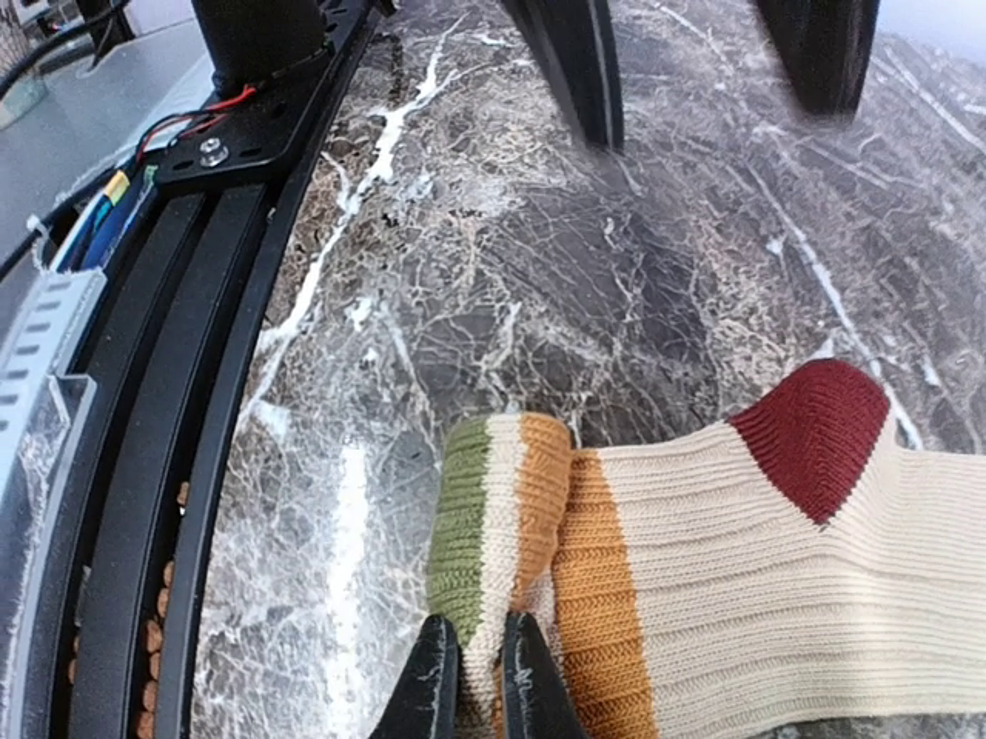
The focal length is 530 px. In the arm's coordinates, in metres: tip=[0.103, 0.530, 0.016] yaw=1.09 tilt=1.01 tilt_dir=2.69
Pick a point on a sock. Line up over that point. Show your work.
Sock: pixel (764, 570)
Where the gripper would land: (480, 637)
Offset right in the image ≈ 0.065 m
Offset up in the image ≈ 0.010 m
Image right, in the arm's axes = (cos(yaw), sin(yaw)) = (cos(1.09), sin(1.09)) = (0.462, 0.887)
Image up, in the arm's axes = (-sin(yaw), cos(yaw)) = (-0.887, 0.462)
Move = offset right * image right + offset up * image up = 0.065 * (0.462, 0.887) + 0.010 * (-0.887, 0.462) = (0.021, 0.062) m
Goal = tip + move = (0.103, 0.530) + (0.021, 0.062) = (0.124, 0.592) m
Distance to move = sqrt(0.021^2 + 0.062^2) = 0.065 m
Lined up to begin with (within 0.02 m)? 0.065 >= 0.02, so no
